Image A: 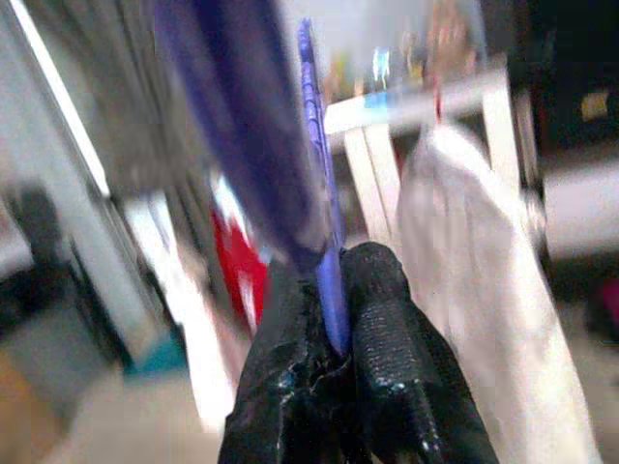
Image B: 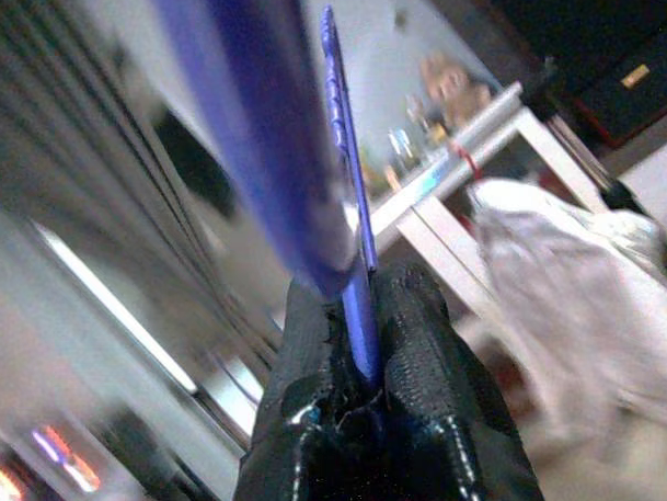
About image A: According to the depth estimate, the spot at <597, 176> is 83.1 cm from the camera.
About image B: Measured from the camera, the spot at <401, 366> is 6.3 cm away.
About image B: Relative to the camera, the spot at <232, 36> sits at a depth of 3.8 cm.
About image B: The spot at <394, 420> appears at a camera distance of 6.0 cm.
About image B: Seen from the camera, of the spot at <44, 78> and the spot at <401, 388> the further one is the spot at <44, 78>.
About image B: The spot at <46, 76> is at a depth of 103.3 cm.
